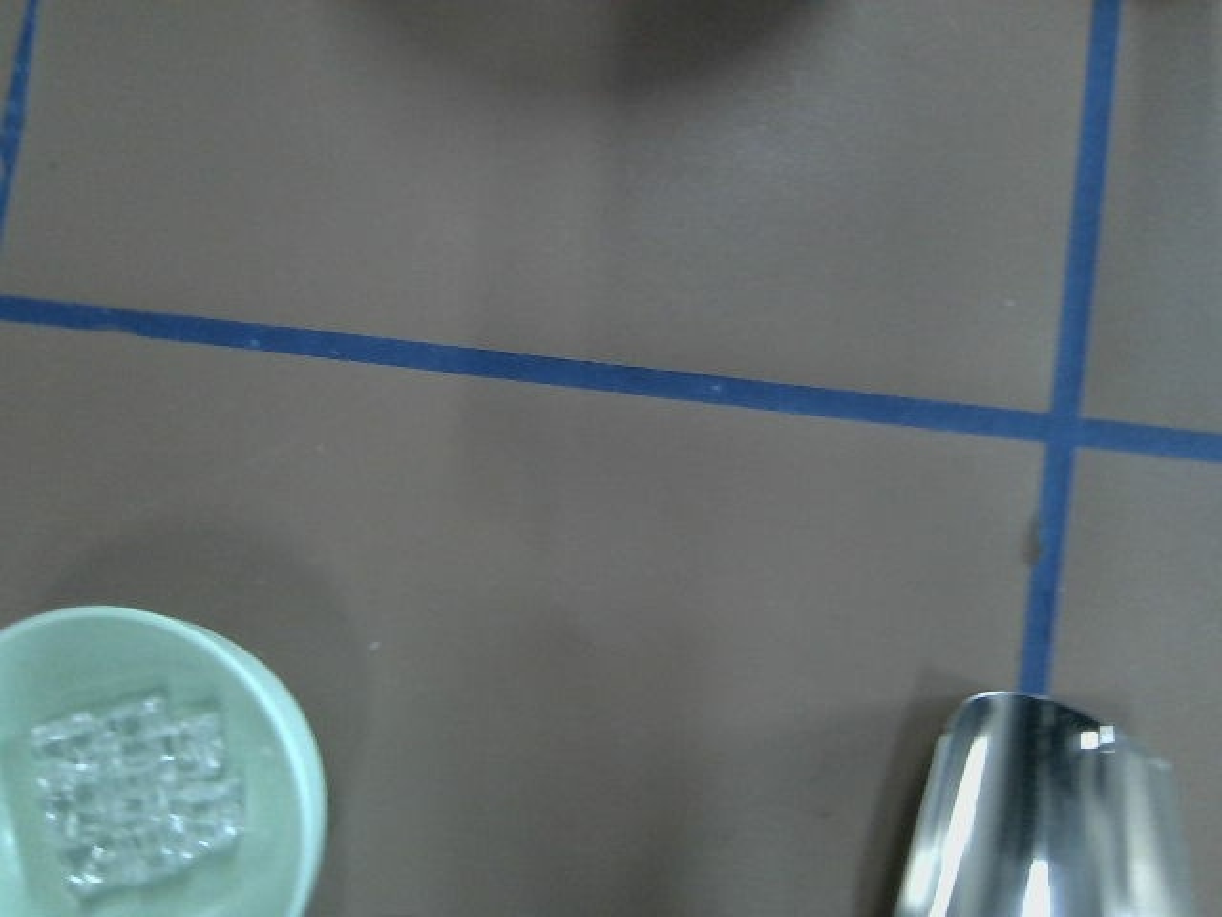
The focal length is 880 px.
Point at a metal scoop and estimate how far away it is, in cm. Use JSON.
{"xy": [1051, 812], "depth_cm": 27.7}
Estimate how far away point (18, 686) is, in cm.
30.7
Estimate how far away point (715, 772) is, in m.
0.301
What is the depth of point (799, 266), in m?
0.313
